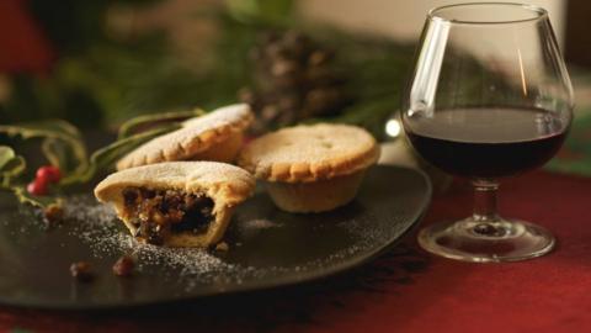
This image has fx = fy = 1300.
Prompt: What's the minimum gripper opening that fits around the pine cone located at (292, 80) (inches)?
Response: Around 2.9 in.

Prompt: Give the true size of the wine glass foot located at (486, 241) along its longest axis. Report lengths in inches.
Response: Around 2.5 in.

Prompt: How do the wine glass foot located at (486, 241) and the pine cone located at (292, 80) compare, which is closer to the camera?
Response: The wine glass foot.

